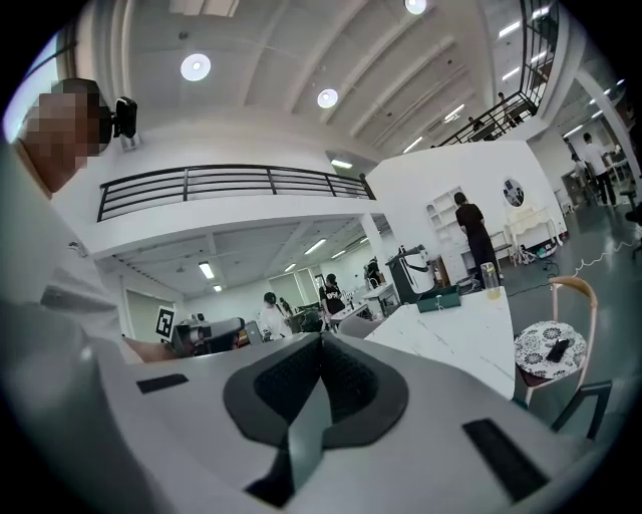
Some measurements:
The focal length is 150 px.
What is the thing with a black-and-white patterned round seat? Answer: It is a chair with a curved wooden back.
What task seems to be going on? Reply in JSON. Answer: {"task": "unclear; the gripper is near a white table and holds no visible object"}
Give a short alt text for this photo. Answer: Fisheye gripper view of a bright, two-level workspace
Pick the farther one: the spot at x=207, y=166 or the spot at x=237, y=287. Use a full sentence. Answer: Between the spot at x=207, y=166 and the spot at x=237, y=287, the one lying at greater depth is the spot at x=237, y=287.
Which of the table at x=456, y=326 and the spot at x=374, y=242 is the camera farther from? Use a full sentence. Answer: Comparing the table at x=456, y=326 with the spot at x=374, y=242, the object at greater depth is the spot at x=374, y=242.
